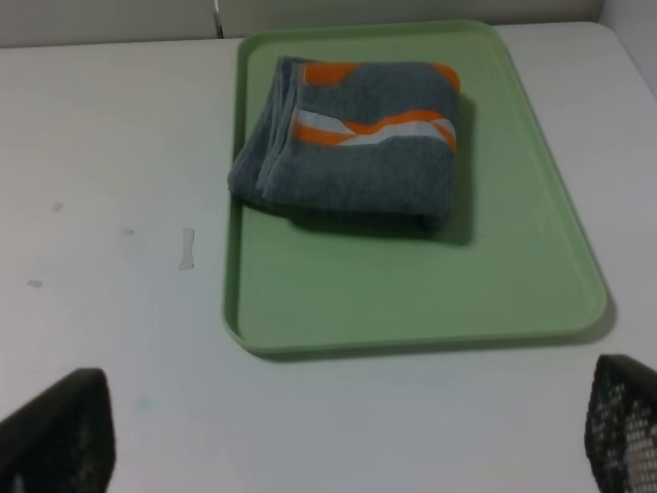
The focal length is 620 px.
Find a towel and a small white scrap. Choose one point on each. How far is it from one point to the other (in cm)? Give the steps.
Towel: pixel (352, 138), depth ≈ 48.9 cm
Small white scrap: pixel (188, 233), depth ≈ 48.5 cm
Offset in the image plane ≈ 14.8 cm
Depth offset = 48.9 - 48.5 = 0.4 cm
Distance = √(offset in the image plane² + depth offset²) = √(14.8² + 0.4²) = 14.8 cm
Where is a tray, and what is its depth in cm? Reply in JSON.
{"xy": [509, 272], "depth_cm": 45.9}
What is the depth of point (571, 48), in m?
0.632
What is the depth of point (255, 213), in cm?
49.7
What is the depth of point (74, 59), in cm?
62.7
